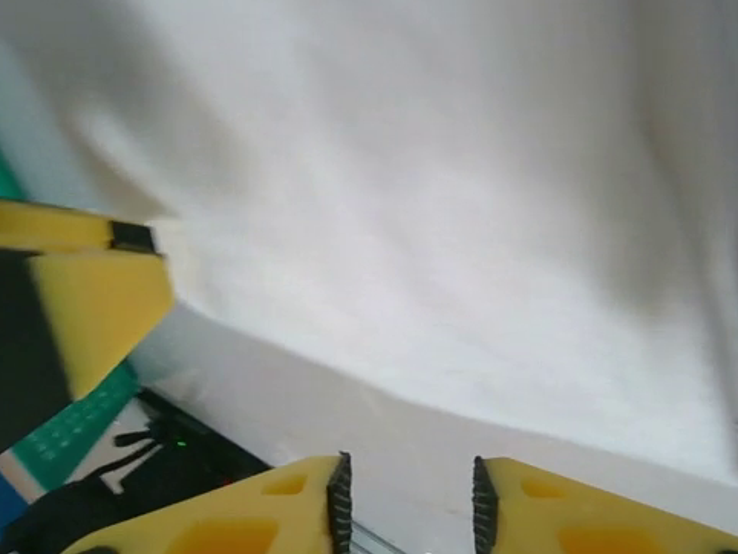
| lens-to-white fabric located at (440, 208) distance | 16 cm. |
| lens-to-pixel (470, 395) distance | 20 cm. |
| lens-to-pixel (75, 420) distance | 49 cm. |
| lens-to-pixel (311, 358) distance | 27 cm. |
| lens-to-pixel (645, 210) distance | 12 cm. |
| lens-to-pixel (316, 513) distance | 7 cm. |
| pixel (352, 161) distance from viewpoint | 17 cm. |
| depth at pixel (271, 13) | 16 cm. |
